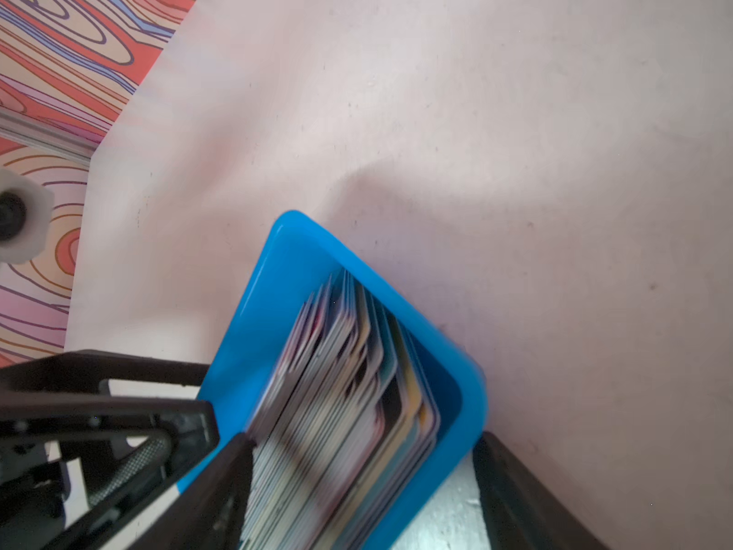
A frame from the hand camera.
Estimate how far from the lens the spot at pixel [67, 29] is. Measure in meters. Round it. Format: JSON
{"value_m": 0.39}

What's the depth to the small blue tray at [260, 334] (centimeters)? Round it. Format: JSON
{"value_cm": 14}

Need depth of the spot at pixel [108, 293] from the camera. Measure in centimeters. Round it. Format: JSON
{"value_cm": 38}

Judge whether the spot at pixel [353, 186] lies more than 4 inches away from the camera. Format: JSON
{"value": true}

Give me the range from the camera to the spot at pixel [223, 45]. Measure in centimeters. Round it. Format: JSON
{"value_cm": 27}

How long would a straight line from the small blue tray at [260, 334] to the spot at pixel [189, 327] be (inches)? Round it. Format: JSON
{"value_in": 5}

